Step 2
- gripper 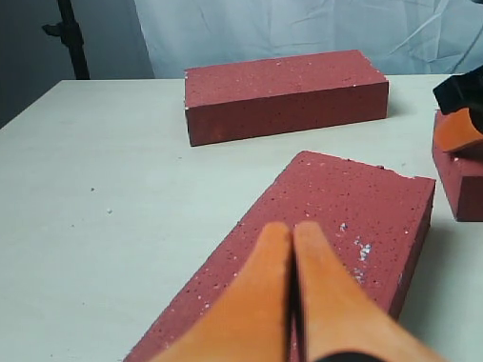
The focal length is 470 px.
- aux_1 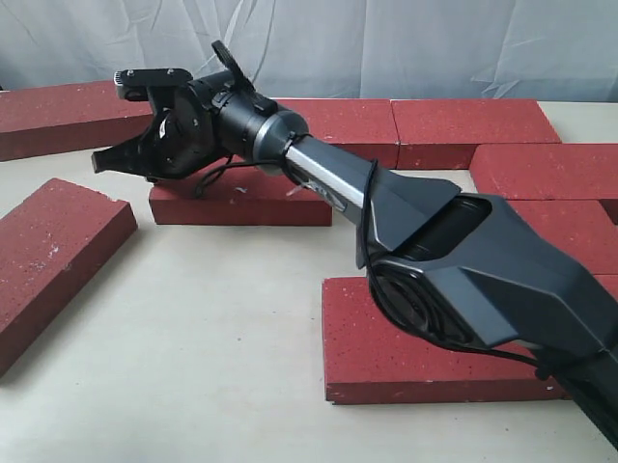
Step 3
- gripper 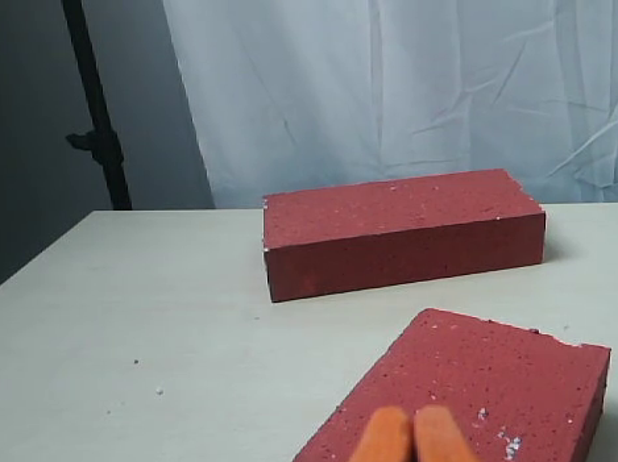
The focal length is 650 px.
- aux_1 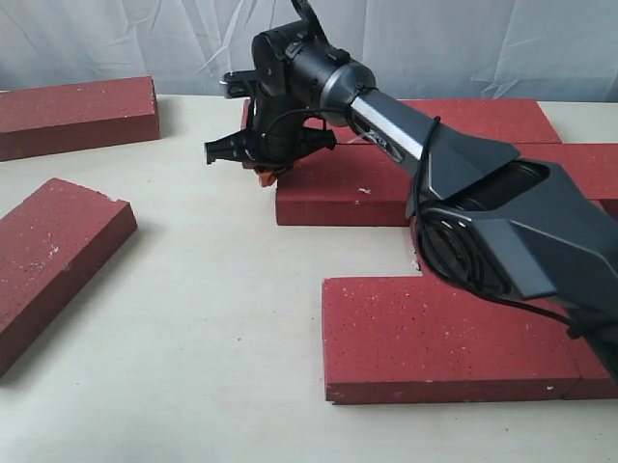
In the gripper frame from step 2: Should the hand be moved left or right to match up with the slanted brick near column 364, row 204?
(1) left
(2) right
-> 2
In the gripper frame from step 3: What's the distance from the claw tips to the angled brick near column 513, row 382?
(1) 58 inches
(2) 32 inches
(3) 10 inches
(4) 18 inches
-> 3
